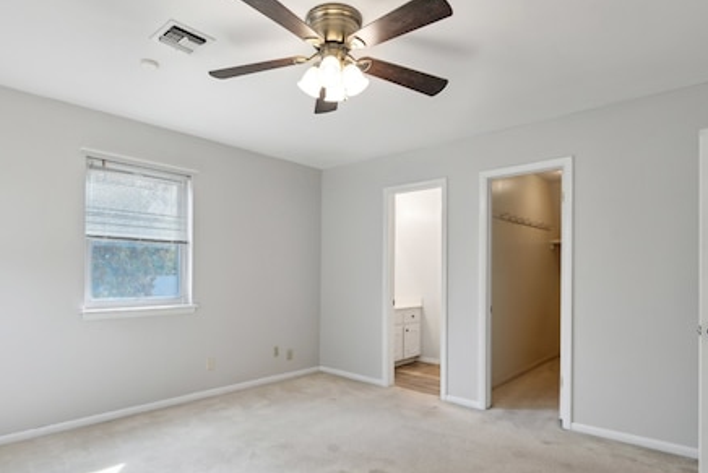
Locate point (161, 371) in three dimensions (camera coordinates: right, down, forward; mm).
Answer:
(-1784, 1256, 3664)

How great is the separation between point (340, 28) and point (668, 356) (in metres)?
3.12

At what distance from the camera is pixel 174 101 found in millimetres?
3275

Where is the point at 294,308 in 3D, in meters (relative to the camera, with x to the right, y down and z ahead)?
(-0.73, 0.89, 4.94)

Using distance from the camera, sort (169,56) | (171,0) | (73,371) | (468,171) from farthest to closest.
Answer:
(468,171) > (73,371) > (169,56) > (171,0)

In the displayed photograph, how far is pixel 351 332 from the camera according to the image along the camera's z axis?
490 centimetres

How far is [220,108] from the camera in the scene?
339cm

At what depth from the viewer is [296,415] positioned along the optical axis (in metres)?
3.51

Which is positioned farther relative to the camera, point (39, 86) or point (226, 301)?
point (226, 301)

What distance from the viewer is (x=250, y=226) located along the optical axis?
179 inches

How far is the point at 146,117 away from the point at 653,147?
4.00 metres

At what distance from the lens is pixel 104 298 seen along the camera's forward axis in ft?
11.2

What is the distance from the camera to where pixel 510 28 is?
7.84 feet

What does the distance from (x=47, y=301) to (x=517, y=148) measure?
4.07 m

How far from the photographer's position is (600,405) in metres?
3.25

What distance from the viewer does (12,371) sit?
9.31ft

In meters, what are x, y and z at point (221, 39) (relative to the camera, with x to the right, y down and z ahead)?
(-0.76, -1.09, 2.44)

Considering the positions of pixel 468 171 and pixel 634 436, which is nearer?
pixel 634 436

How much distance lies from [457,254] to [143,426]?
3.17m

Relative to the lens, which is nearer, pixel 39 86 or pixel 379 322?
pixel 39 86

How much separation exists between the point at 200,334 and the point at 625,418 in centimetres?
371

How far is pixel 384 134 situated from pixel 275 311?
2274mm

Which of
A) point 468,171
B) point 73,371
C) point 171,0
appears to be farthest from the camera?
point 468,171
